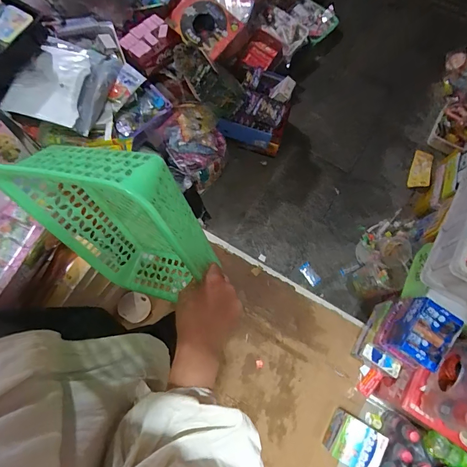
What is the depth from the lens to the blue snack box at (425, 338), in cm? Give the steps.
Edge pixels: (394, 309), (452, 345)
True size across the line of sight ≈ 19.4 cm
Size in the image = √((452 - 394)² + (345 - 309)²) = 68 px
Focal length ≈ 330 px
Depth = focal length · true size / size in the image = 330 · 19.4 / 68 = 94.1 cm
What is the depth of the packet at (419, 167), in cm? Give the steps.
Edge pixels: (424, 151), (416, 188)
True size across the line of sight ≈ 17.8 cm
Size in the image = √((424 - 416)² + (188 - 151)²) = 38 px
Depth = focal length · true size / size in the image = 330 · 17.8 / 38 = 154.6 cm
